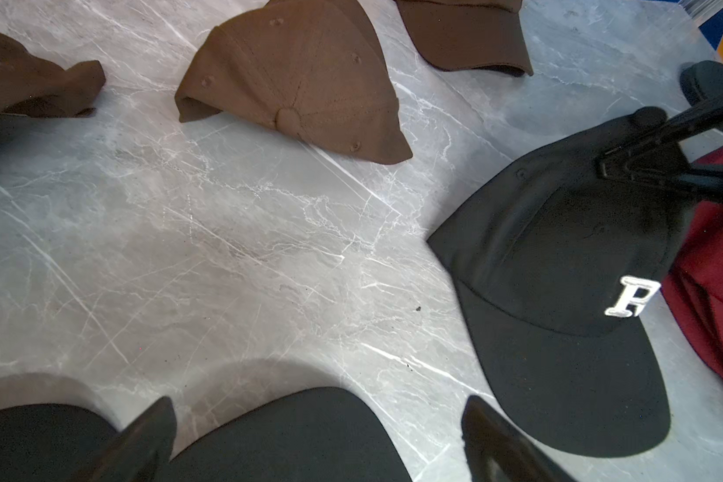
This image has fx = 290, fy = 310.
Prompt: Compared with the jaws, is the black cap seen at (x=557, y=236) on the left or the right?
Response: Right, I think.

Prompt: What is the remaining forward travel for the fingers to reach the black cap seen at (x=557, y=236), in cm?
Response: 13.2 centimeters or so.

